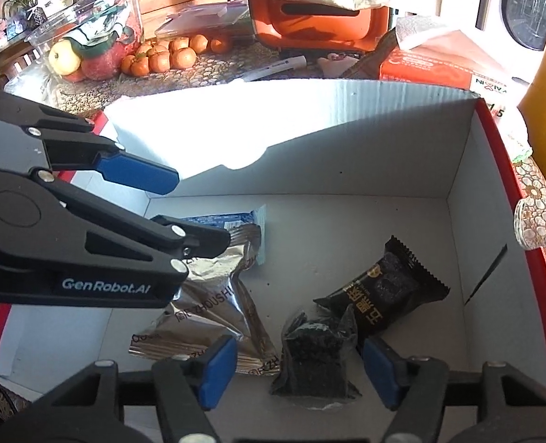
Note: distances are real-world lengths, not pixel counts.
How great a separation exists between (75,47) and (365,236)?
0.578 metres

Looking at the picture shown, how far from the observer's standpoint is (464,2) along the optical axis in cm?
111.5

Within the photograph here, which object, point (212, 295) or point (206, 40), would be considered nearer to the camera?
point (212, 295)

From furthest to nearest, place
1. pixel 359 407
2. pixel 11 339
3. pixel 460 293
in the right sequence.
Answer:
pixel 460 293
pixel 359 407
pixel 11 339

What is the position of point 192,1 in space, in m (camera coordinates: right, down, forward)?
(-0.408, -1.074, 1.418)

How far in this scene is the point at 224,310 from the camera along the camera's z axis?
0.214 meters

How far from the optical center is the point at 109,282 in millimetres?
98

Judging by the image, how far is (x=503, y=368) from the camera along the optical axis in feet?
0.232

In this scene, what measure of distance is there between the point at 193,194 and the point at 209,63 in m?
0.295

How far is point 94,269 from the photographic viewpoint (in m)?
0.093

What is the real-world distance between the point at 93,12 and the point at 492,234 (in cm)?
73.4

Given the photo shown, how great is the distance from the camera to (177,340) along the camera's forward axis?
0.210 m

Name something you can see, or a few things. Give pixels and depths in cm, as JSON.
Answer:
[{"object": "small dark packet", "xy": [314, 363], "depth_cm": 19.0}, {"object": "black packet", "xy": [384, 290], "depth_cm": 20.3}, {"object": "white box", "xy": [356, 138], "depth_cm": 24.6}]

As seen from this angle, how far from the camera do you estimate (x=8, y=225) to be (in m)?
0.079

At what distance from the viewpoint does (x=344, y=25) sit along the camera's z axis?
41.1cm

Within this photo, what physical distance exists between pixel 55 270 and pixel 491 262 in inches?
8.23

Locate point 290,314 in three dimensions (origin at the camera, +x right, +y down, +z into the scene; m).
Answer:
(0.012, 0.064, 0.236)

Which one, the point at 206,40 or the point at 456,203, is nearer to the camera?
the point at 456,203
